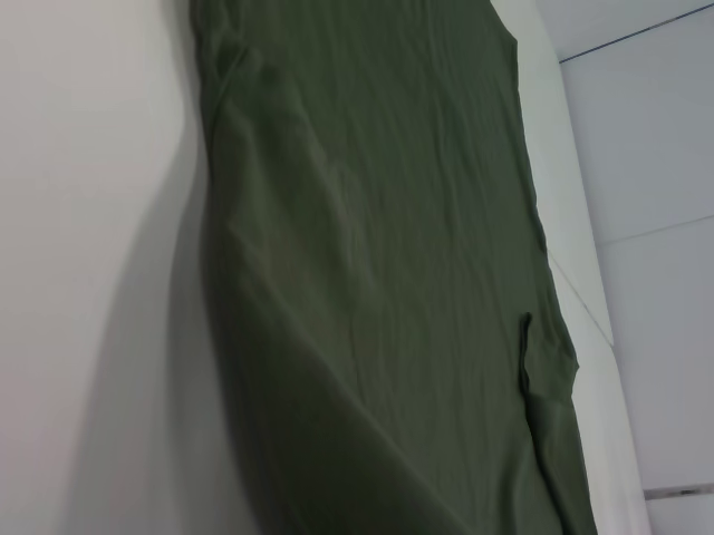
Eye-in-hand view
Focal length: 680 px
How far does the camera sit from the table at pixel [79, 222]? 7 inches
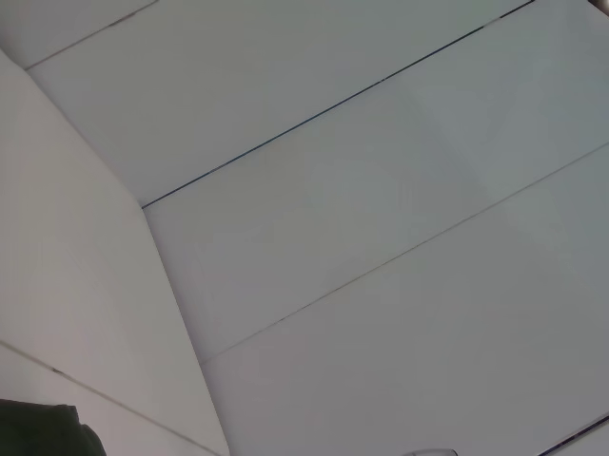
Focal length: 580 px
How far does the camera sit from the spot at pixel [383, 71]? 49 inches
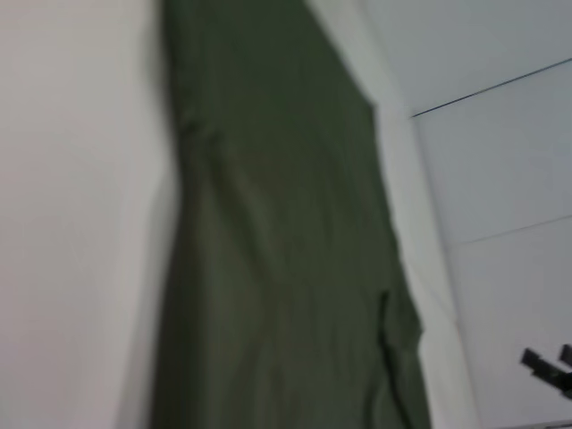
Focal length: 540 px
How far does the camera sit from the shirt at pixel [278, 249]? 16 inches
